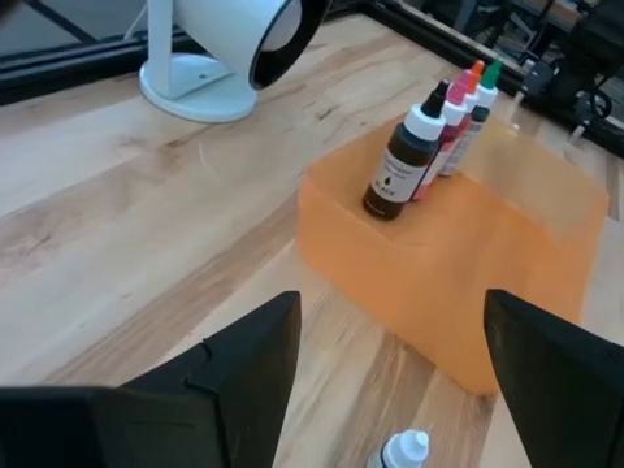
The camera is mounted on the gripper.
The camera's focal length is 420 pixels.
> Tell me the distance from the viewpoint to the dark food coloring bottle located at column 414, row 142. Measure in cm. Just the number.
31.2
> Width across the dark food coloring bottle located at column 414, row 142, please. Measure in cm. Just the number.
3.3
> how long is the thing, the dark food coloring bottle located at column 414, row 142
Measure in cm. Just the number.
12.1
